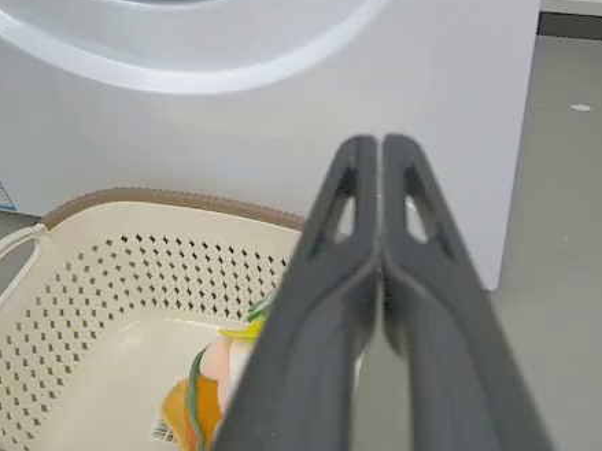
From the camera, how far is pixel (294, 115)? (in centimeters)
Approx. 55.2 cm.

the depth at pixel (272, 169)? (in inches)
Approx. 23.8 in.

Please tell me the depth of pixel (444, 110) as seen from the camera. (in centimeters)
Approx. 50.3 cm.

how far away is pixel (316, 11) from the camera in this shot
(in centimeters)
Approx. 49.0 cm.

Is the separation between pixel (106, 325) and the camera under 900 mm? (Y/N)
Y.

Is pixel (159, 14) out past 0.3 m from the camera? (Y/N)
Y.

